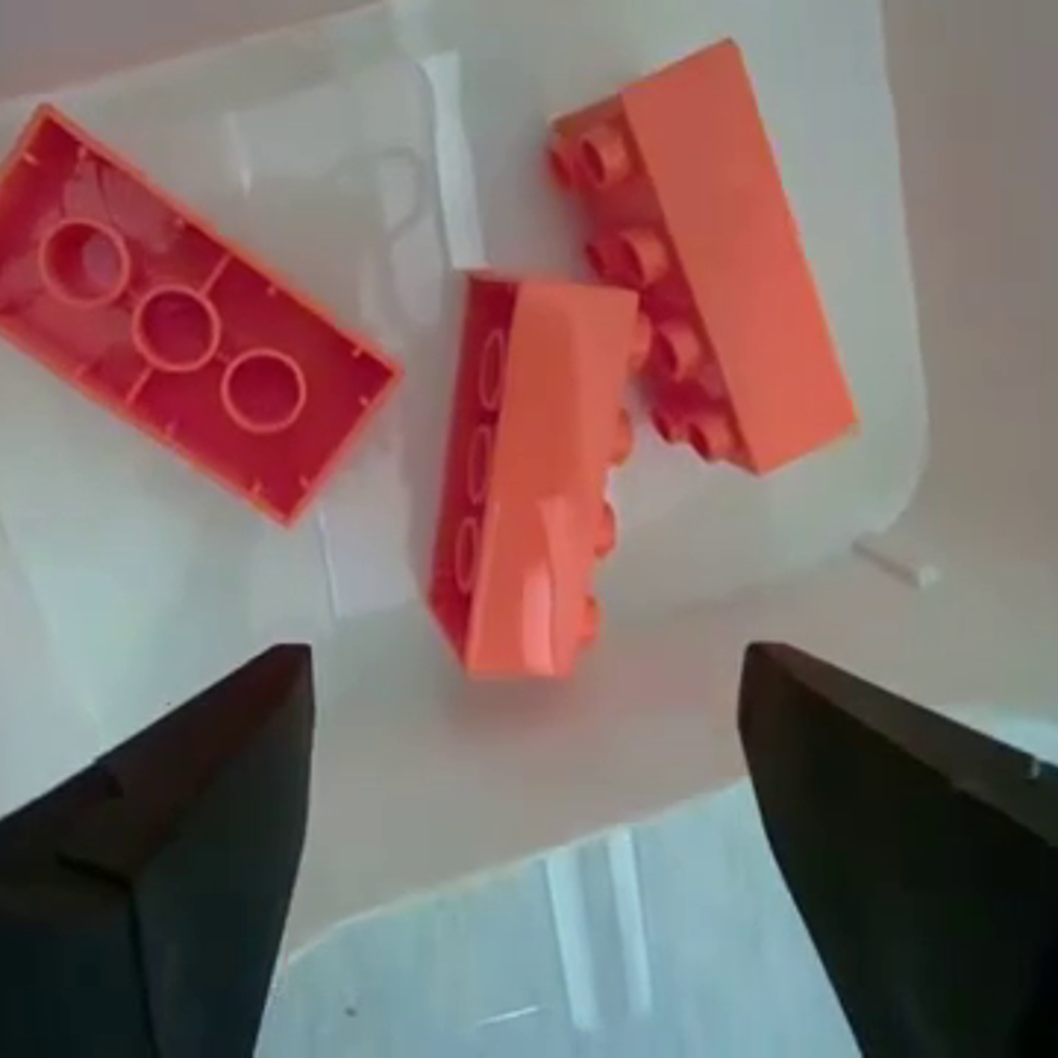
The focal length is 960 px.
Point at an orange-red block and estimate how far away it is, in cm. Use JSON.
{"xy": [659, 157], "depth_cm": 14.6}
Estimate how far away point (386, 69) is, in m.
0.165
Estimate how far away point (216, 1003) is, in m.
0.078
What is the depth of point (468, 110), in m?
0.168
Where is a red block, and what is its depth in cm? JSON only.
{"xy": [86, 265], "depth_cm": 14.3}
